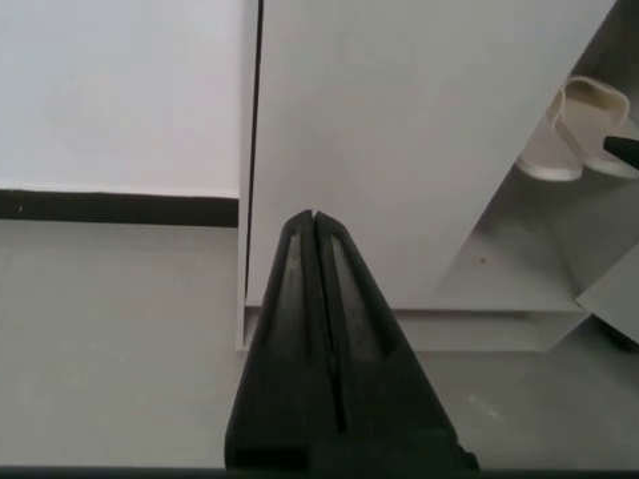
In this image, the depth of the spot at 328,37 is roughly 28.9 centimeters.
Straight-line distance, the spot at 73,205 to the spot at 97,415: 33.2 centimeters.
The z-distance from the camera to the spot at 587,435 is 65.5 centimeters.
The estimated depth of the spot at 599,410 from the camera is 68.2 centimeters.
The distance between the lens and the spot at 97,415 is 52.8 centimeters.
